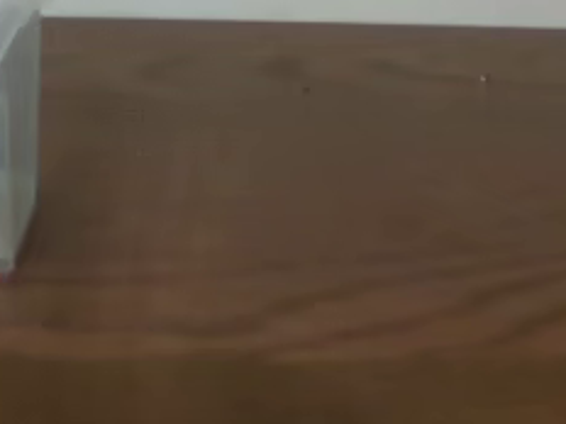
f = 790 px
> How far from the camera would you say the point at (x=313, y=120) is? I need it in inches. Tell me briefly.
The point at (x=313, y=120) sits 19.6 in from the camera.
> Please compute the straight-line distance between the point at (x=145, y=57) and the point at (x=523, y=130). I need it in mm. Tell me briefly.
Taking depth into account, the point at (x=145, y=57) and the point at (x=523, y=130) are 259 mm apart.
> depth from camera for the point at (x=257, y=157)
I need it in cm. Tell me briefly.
The camera sees the point at (x=257, y=157) at a depth of 45.9 cm.
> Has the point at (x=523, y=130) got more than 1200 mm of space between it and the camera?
No.
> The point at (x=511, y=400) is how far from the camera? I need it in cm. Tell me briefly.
The distance from the camera to the point at (x=511, y=400) is 33.1 cm.
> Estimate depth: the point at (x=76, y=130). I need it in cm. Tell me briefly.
The point at (x=76, y=130) lies at roughly 46.7 cm from the camera.
